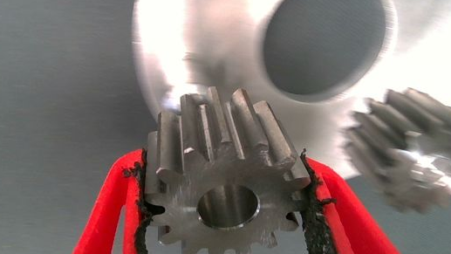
Which one, the small gear at pixel column 227, row 175 or the smaller gear at pixel column 405, row 144, is not the rightmost of the two?

The small gear

Assuming they are the same real size, which would fill less of this camera's frame, the small gear at pixel column 227, row 175 or the smaller gear at pixel column 405, row 144?

The smaller gear

With a depth crop keeping only points farther than some threshold, which of the small gear at pixel column 227, row 175 or the smaller gear at pixel column 405, row 144 could be kept while the other is removed?

The smaller gear

From the camera's view, to catch the smaller gear at pixel column 405, row 144 before it topples sideways into the small gear at pixel column 227, row 175, put the support on its left or right side?

Left

